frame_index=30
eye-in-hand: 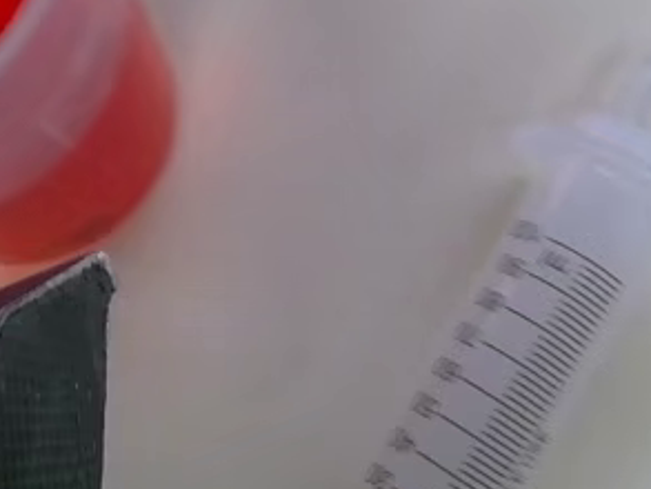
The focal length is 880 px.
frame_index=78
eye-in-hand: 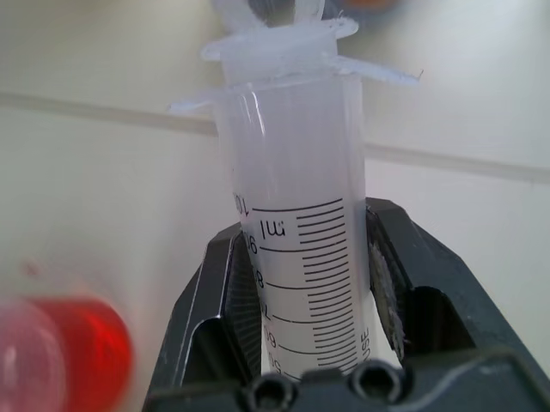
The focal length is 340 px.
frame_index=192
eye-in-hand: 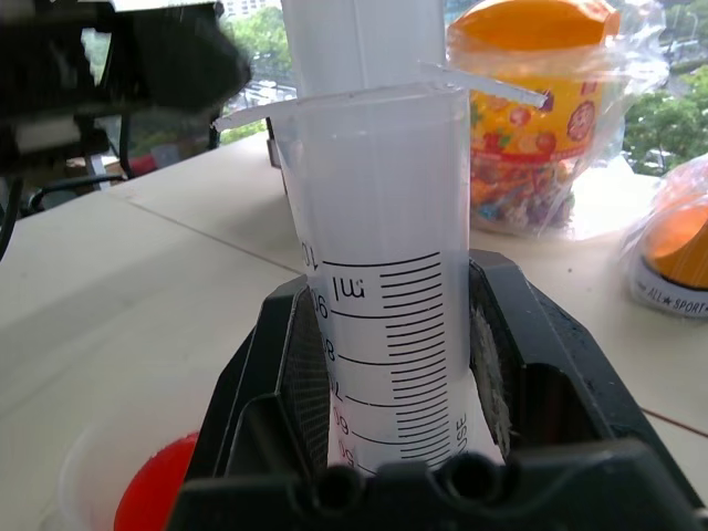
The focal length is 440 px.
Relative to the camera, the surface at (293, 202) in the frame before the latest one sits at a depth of 7.3 cm.
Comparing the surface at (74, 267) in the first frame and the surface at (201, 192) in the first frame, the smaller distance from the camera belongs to the surface at (74, 267) in the first frame.
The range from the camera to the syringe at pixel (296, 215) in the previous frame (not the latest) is 7.4 cm.
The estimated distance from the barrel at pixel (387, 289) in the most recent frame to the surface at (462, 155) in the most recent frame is 2.8 cm.
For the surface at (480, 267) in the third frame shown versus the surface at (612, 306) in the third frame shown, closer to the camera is the surface at (480, 267) in the third frame shown.
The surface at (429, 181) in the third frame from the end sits 21.5 cm from the camera.
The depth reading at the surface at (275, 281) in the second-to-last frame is 8.2 cm.
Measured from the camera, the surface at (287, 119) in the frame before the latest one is 7.0 cm away.
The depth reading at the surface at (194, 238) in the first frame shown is 21.5 cm.
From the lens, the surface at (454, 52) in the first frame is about 22.5 cm away.
